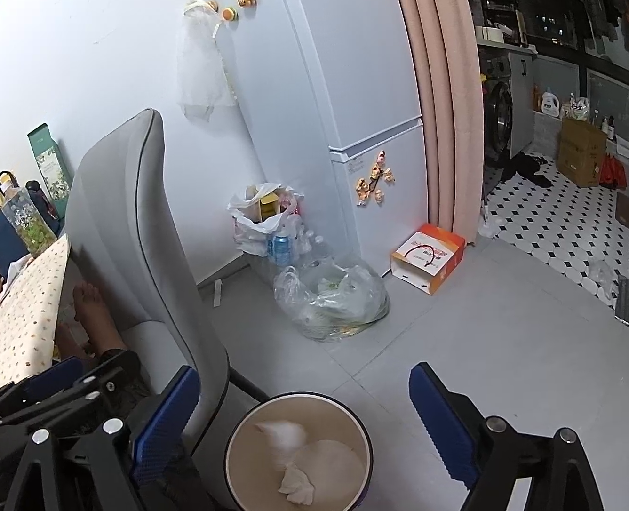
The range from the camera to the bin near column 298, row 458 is 543 millimeters.
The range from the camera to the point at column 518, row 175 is 1610 millimeters.
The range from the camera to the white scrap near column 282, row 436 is 499 millimeters.
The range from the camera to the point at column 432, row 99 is 886 millimeters.
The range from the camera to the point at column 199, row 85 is 902 millimeters.
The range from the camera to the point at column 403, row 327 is 966 millimeters.
